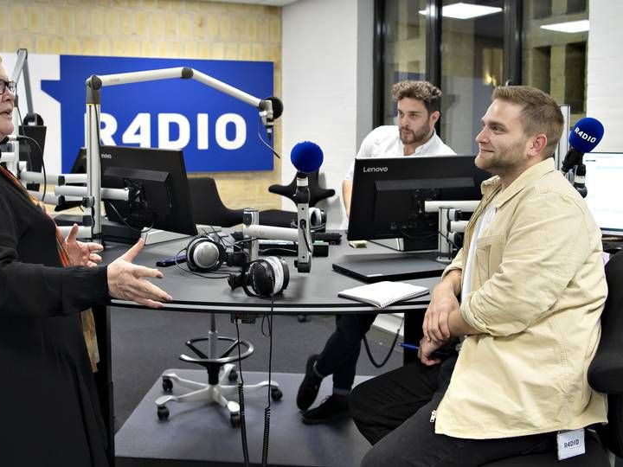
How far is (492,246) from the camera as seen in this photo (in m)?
2.04

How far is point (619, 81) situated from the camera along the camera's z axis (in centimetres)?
359

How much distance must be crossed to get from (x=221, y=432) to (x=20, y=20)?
3.62 m

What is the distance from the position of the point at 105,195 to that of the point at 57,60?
9.75 ft

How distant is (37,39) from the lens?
5.49 meters

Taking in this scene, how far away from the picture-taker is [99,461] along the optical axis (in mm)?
1869

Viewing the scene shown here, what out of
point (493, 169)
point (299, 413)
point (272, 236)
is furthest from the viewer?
point (299, 413)

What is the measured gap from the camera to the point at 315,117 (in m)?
6.05

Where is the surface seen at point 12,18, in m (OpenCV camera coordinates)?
(-2.16, -1.55, 5.38)

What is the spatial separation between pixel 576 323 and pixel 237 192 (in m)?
4.67

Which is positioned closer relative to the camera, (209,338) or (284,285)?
(284,285)

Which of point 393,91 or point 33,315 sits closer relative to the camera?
point 33,315

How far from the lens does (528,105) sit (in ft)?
6.97

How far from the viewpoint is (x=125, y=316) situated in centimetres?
549

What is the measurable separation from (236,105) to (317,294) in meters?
4.22

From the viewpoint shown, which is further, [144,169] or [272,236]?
[144,169]

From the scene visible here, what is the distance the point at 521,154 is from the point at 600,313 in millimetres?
478

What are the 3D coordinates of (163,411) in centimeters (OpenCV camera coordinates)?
(-68, 82, 348)

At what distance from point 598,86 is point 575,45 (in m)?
0.51

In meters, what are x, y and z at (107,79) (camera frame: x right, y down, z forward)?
(-0.81, -0.61, 2.97)

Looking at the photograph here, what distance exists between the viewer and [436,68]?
5.23m

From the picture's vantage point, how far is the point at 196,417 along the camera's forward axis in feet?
11.5

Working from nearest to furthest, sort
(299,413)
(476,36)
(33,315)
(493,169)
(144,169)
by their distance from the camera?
(33,315)
(493,169)
(144,169)
(299,413)
(476,36)
